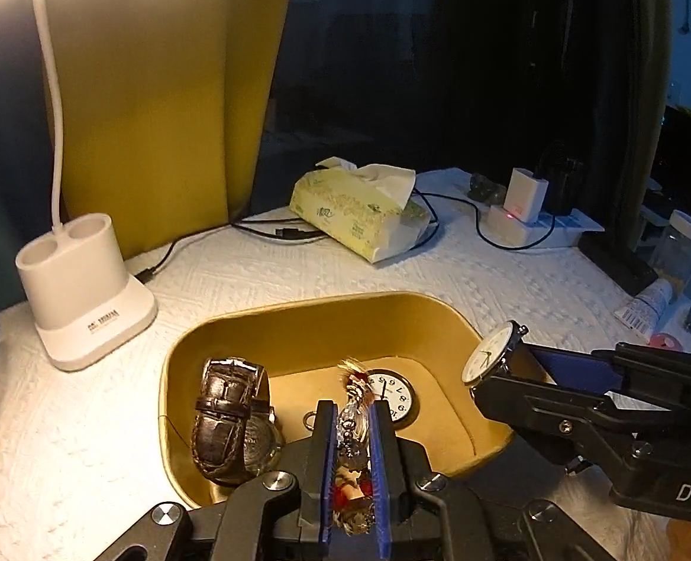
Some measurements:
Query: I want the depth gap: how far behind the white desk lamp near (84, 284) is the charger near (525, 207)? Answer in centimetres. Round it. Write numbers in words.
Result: seventeen centimetres
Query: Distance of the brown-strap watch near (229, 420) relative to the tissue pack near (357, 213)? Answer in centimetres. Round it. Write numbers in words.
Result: twenty-three centimetres
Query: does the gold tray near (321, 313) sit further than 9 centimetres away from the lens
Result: yes
